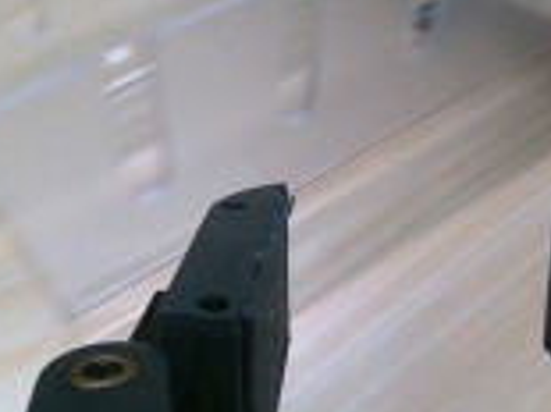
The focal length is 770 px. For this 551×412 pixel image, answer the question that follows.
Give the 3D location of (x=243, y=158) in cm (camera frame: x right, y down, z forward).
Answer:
(-0.7, -1.1, 18.2)

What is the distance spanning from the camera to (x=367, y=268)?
0.625 feet

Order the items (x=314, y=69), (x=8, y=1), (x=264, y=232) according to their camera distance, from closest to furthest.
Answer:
(x=264, y=232) < (x=314, y=69) < (x=8, y=1)

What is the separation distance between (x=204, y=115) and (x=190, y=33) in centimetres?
2.1

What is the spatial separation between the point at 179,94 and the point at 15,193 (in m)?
0.036

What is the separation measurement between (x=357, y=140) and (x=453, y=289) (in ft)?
0.158

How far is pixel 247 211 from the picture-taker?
4.19 inches

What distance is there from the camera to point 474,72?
218mm

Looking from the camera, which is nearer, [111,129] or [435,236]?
[111,129]

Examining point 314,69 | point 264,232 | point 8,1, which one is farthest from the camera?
point 8,1

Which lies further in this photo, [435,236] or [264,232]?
[435,236]

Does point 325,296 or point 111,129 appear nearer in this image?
point 111,129

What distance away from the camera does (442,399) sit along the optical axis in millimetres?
168

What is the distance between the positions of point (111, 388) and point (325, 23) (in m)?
0.113

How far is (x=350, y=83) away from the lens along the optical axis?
187 mm

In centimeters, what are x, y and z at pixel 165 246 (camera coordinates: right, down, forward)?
(-2.5, 1.0, 18.8)

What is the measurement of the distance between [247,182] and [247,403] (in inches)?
4.32

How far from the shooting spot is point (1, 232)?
0.204 m

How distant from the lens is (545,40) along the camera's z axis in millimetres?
232

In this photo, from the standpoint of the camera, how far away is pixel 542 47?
0.234 metres

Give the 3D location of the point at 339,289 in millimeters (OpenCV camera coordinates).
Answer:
(16, 20, 187)

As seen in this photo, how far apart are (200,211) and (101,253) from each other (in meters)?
0.025

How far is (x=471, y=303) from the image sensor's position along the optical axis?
0.183 meters
